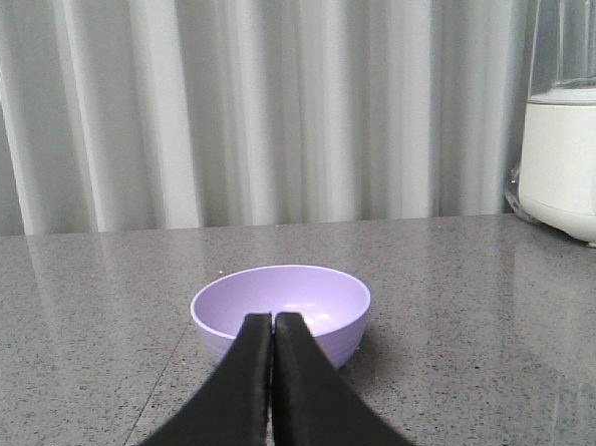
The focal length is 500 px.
If we only count the gripper's forward direction, how far is the bowl at column 305, row 302 from the fingertips? Answer: 27.2 centimetres
How far should you strafe to line up with the bowl at column 305, row 302? Answer: 2.9 centimetres right
